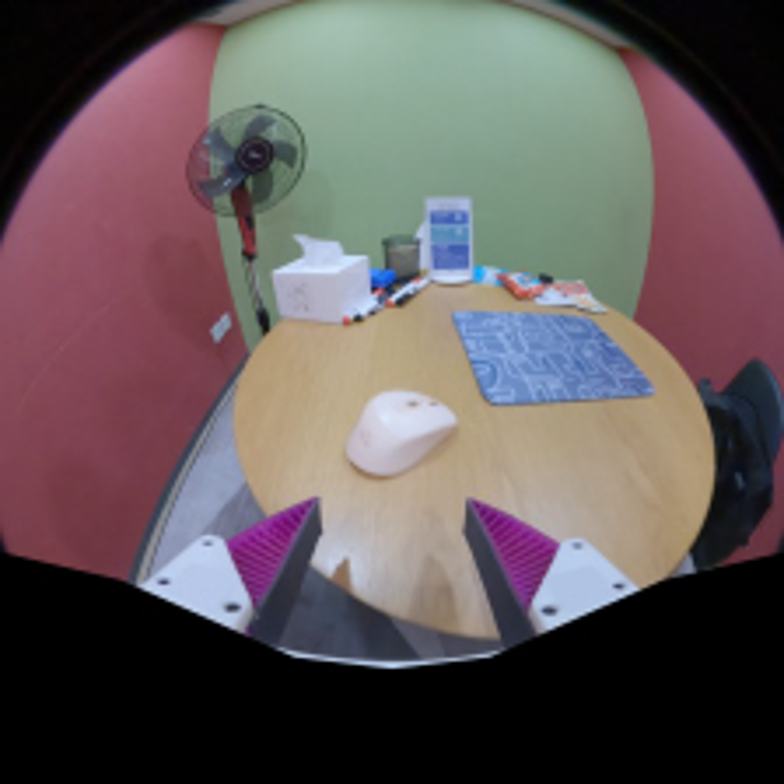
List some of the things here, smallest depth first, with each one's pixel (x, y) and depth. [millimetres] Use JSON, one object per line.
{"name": "white computer mouse", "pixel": [393, 432], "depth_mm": 265}
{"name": "blue patterned mouse pad", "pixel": [516, 358], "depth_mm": 405}
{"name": "white tissue box", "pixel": [316, 292], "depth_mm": 488}
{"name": "white sign stand", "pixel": [449, 218], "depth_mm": 575}
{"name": "marker pen", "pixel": [407, 292], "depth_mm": 580}
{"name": "dark green cup", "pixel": [400, 253], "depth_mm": 615}
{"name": "white wall socket", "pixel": [222, 323], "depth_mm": 1439}

